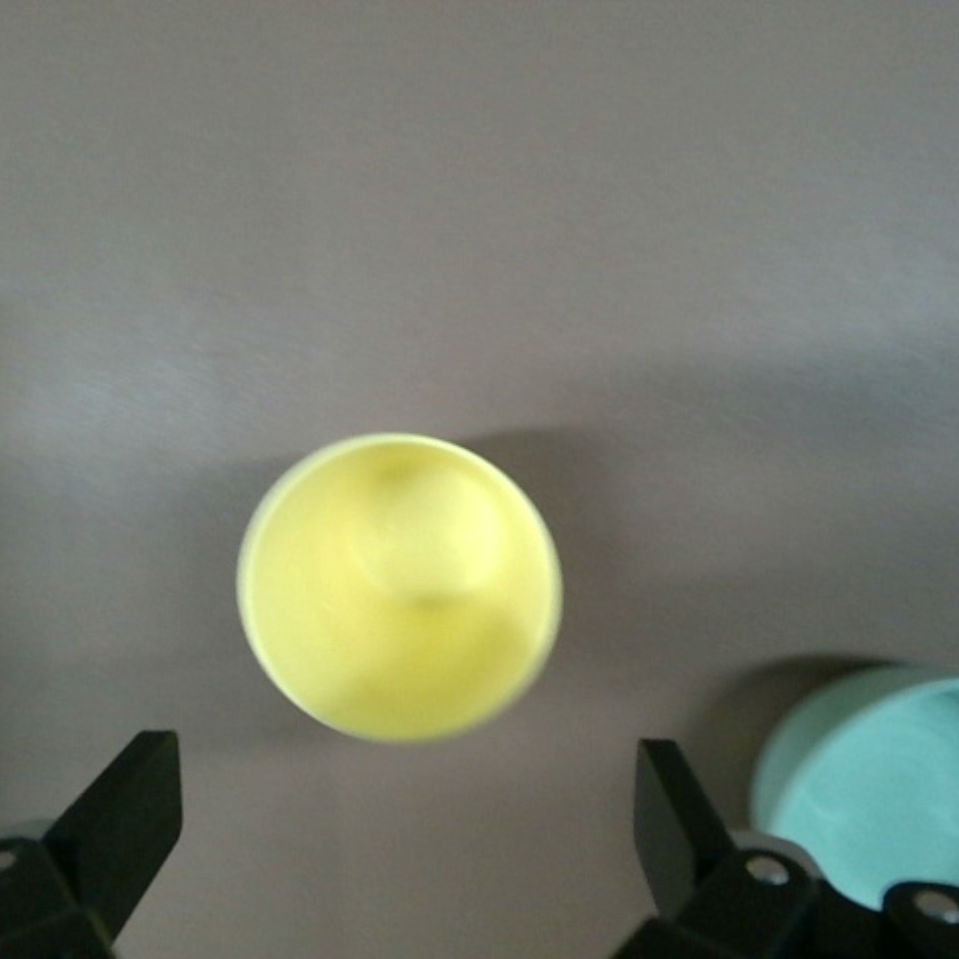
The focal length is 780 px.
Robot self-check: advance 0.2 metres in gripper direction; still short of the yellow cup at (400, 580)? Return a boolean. False
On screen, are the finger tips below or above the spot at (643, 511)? Below
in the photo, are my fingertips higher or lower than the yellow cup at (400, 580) Lower
